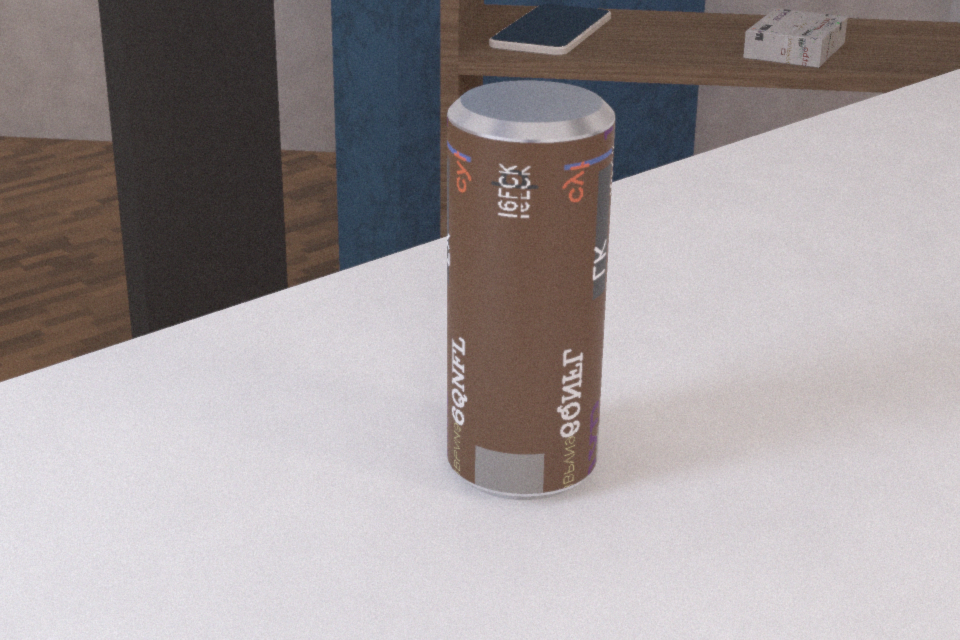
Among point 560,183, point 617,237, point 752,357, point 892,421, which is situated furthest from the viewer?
point 617,237

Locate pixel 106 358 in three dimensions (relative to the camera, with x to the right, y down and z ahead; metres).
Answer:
(-0.151, 0.016, 0.595)

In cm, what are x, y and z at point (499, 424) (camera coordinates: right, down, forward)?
(0.6, 3.5, 48.7)

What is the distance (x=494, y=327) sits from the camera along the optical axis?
1.552 feet

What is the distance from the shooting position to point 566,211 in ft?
1.50

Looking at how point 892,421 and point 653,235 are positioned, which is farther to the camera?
point 653,235

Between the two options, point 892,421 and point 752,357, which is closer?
point 892,421

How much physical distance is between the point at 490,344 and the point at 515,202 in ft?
0.17

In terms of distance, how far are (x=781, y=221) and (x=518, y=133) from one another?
1.070 ft

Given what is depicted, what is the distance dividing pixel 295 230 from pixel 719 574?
2.21 metres

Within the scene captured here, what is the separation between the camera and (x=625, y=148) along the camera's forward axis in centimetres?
241.1

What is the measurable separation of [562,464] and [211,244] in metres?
1.51

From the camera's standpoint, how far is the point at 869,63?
1.34 metres

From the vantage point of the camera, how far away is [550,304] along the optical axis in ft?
1.53

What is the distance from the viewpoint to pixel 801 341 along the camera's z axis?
2.022ft

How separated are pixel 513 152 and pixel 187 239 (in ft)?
5.01

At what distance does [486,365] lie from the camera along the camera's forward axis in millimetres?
480

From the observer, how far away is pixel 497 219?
1.499 ft

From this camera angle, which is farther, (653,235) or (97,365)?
(653,235)

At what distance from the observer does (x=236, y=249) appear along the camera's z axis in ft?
6.49

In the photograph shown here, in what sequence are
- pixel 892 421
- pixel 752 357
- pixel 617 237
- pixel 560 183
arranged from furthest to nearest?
pixel 617 237, pixel 752 357, pixel 892 421, pixel 560 183

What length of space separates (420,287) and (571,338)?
7.66 inches

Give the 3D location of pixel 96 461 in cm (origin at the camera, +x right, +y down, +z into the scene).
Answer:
(-13.6, 5.0, 52.3)
